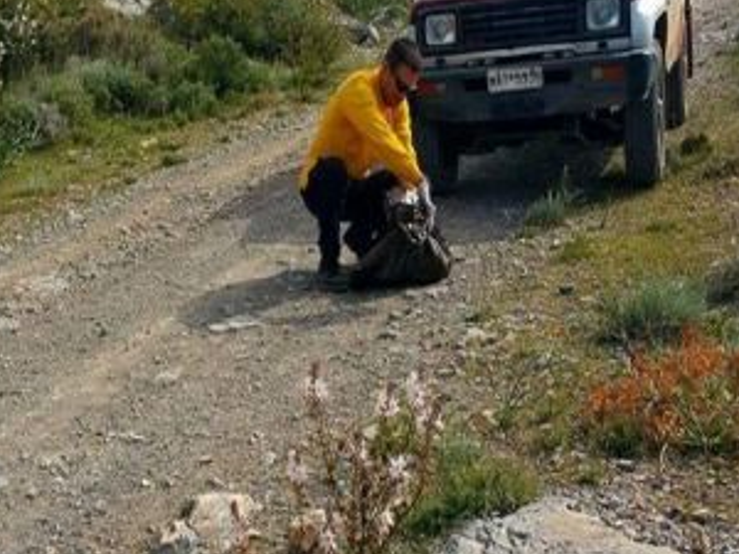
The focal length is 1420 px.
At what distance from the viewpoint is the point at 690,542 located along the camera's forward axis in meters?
4.84

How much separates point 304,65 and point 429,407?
9.83m

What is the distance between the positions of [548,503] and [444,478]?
39cm

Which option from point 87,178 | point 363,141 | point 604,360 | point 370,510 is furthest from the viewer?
point 87,178

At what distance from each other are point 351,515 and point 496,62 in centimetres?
596

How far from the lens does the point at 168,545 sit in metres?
5.12

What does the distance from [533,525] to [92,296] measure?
4016 mm

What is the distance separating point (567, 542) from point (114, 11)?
11268 mm

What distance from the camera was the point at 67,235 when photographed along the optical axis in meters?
9.60

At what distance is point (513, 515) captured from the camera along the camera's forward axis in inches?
197

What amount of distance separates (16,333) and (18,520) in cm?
239

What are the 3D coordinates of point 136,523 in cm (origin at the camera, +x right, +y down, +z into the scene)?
(-87, 92, 536)

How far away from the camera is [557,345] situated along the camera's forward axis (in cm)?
670

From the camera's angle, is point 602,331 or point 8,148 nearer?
point 602,331

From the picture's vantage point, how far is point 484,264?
8208 millimetres

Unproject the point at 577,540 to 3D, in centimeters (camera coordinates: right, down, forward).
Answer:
(67, 85, 480)

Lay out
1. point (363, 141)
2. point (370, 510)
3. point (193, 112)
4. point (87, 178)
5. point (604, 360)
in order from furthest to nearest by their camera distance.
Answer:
point (193, 112), point (87, 178), point (363, 141), point (604, 360), point (370, 510)

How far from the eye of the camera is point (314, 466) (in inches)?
221

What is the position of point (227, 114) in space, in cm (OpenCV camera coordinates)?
(-137, -157, 1367)

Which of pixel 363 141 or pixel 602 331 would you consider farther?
pixel 363 141

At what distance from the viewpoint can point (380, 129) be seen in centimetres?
789

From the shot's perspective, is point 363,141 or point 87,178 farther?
point 87,178

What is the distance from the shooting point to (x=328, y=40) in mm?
15969
